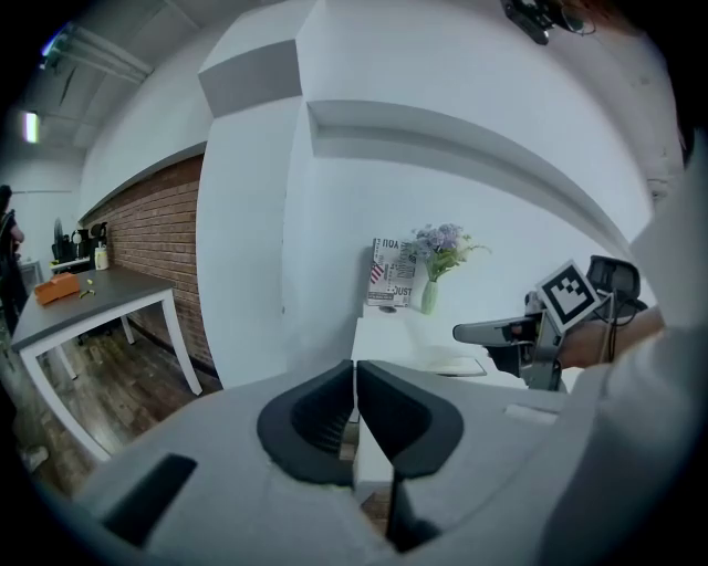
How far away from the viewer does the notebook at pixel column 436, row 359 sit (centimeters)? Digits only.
31.8

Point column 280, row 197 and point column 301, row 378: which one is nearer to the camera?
point column 301, row 378

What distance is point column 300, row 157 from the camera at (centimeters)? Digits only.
47.0

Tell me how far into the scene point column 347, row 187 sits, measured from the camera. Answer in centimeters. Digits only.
60.1

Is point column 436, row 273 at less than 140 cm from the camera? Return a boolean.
true

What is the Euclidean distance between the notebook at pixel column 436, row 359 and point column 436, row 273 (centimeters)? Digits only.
33.3

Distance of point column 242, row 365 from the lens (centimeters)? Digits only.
59.8

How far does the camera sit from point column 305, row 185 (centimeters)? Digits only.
55.7

